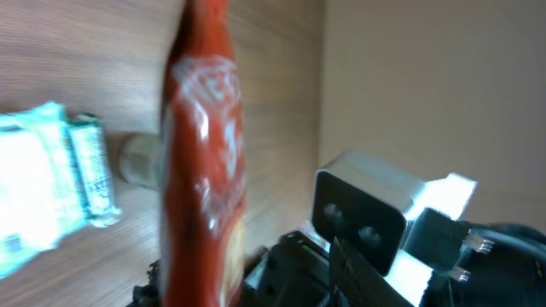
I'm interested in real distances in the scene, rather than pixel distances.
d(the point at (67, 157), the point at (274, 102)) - 17.3 in
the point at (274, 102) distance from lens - 24.2 in
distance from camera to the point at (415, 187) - 4.3 in
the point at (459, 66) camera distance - 28.9 in
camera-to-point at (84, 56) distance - 10.3 in
